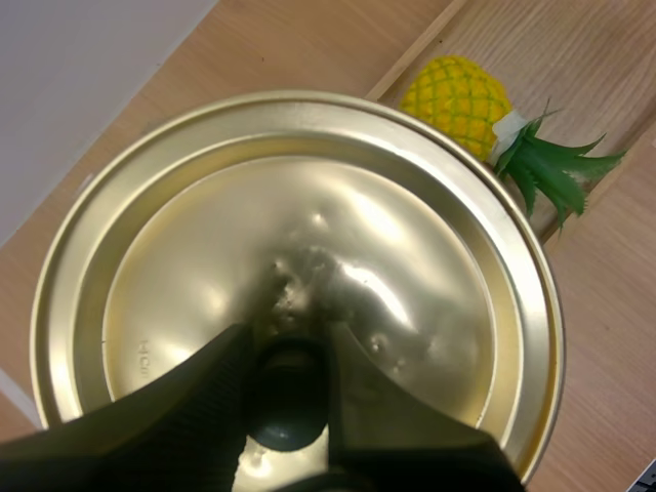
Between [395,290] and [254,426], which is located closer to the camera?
[254,426]

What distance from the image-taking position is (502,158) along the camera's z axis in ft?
0.77

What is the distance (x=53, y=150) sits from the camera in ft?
0.99

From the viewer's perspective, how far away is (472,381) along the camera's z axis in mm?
139

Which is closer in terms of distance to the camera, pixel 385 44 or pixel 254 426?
pixel 254 426

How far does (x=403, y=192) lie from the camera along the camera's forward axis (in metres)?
0.14

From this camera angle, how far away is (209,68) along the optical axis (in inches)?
12.13

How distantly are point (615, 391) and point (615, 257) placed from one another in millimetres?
90

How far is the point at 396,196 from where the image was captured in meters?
0.14

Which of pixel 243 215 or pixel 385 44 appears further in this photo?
pixel 385 44

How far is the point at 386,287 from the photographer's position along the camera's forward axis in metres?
0.14

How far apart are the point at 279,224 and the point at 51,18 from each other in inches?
12.05

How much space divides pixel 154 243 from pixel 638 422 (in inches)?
12.47

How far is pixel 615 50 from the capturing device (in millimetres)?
276

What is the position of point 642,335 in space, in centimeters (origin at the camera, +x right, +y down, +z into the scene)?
(20.8, 6.2, 26.8)

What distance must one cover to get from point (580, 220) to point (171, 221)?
0.875 ft

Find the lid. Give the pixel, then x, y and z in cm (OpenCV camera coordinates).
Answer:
(298, 278), at (-1.2, 1.1, 13.6)

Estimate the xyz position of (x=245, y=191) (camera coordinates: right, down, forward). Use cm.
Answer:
(-3.1, -1.8, 13.6)

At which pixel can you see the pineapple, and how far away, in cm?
[461, 103], 22.5 cm
